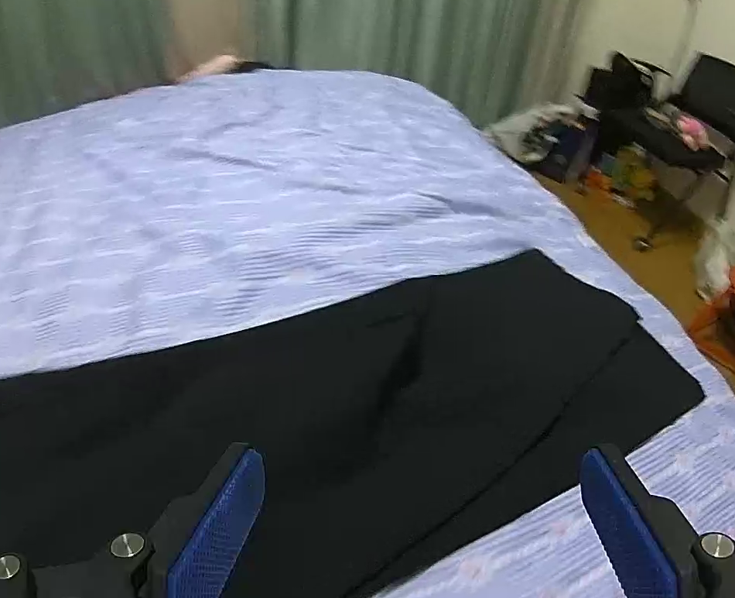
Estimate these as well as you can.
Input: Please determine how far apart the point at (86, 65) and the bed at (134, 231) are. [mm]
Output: 1428
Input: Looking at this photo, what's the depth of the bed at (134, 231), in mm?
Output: 495
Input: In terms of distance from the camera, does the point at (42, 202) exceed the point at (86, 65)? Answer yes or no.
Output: No.
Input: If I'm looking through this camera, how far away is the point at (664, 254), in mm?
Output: 1487
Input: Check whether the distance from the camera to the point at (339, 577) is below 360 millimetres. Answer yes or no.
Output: Yes.
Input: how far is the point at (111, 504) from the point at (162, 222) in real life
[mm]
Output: 337
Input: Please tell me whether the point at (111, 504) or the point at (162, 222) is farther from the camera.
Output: point at (162, 222)
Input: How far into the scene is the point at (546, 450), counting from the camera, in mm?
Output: 328
